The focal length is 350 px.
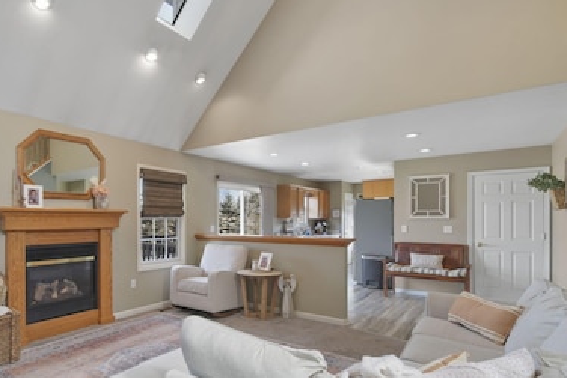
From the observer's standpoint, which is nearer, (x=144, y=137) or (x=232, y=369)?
(x=232, y=369)

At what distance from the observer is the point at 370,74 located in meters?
3.87

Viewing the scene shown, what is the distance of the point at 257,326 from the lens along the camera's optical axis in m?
4.00

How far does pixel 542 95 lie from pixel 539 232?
9.38 ft

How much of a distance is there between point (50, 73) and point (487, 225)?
20.0 feet

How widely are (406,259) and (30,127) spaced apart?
5686 mm

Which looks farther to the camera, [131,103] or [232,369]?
[131,103]

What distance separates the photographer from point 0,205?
2879mm

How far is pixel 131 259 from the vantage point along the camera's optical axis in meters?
4.23

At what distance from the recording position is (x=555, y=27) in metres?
3.32

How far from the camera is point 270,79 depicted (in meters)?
4.41

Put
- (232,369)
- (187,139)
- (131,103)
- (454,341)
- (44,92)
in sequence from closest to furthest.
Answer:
(232,369)
(454,341)
(44,92)
(131,103)
(187,139)

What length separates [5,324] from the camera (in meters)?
2.41

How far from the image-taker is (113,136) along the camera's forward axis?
4079 millimetres

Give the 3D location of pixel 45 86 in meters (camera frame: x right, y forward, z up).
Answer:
(-2.35, 3.14, 1.02)

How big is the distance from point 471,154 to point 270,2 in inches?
148

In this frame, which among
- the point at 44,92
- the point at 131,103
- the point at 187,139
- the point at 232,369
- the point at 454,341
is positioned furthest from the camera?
the point at 187,139

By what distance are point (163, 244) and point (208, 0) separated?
3094 millimetres

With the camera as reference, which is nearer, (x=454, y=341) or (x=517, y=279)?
(x=454, y=341)

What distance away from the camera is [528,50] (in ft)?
11.0

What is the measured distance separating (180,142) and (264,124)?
136 cm

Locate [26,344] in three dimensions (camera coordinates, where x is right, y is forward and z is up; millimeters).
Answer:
(-2503, 2839, -1510)

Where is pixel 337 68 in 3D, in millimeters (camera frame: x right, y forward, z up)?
(470, 4035, 1230)
